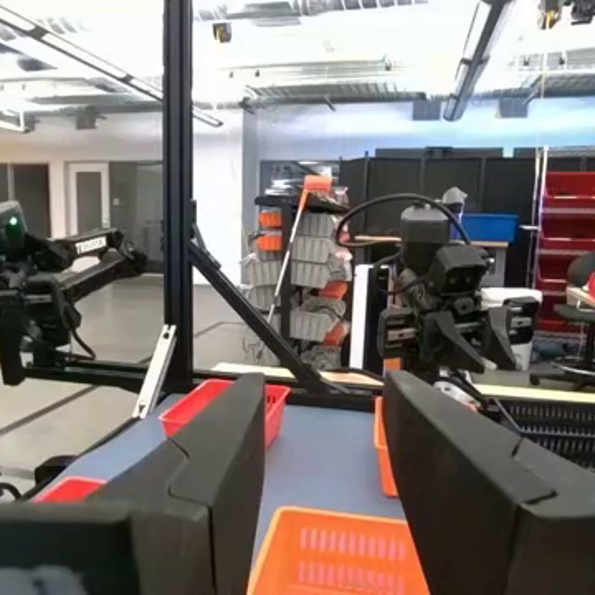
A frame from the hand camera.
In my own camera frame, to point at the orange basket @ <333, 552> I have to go down.
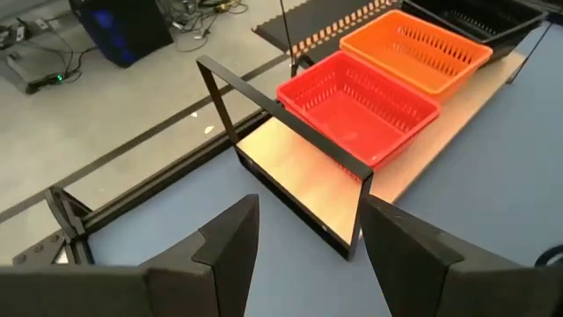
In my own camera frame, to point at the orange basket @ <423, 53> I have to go up.
